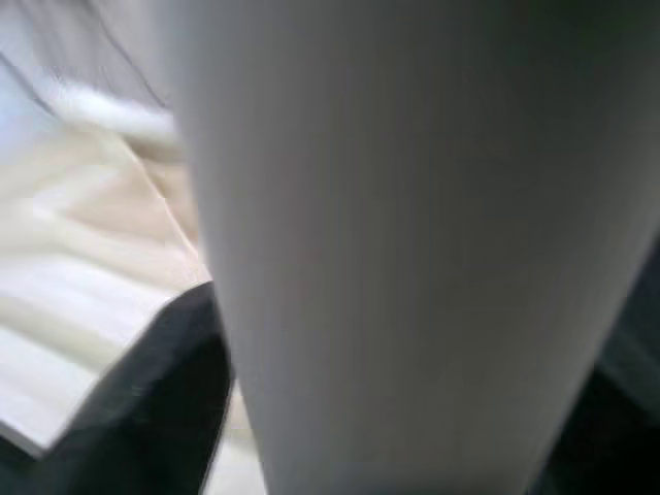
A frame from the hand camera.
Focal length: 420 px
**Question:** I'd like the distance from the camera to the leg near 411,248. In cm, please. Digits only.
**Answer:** 4.8

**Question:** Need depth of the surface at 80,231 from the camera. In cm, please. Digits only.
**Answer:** 26.3

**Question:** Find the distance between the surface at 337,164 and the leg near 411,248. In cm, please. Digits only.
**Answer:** 1.3

